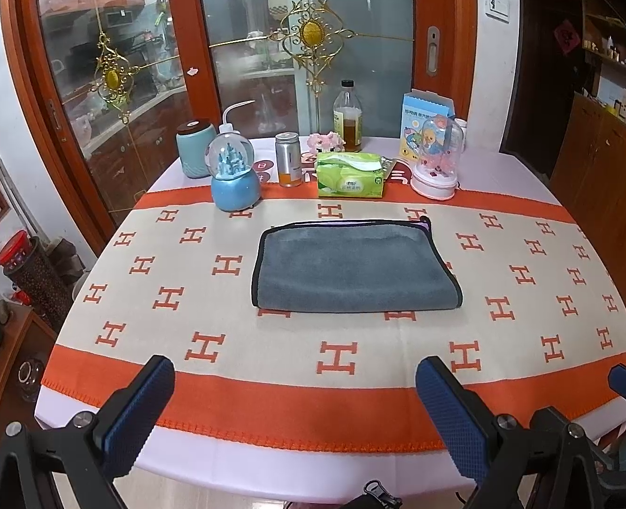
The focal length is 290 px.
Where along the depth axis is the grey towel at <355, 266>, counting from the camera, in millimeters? I'd estimate 438 mm.
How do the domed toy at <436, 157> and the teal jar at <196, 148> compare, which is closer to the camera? The domed toy is closer to the camera.
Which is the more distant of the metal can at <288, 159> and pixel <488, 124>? Pixel <488, 124> is more distant.
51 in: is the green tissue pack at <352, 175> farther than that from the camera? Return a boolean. False
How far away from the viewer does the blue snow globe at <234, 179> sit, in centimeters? Maybe 52.6 cm.
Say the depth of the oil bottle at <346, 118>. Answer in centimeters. The depth is 68.1 cm.
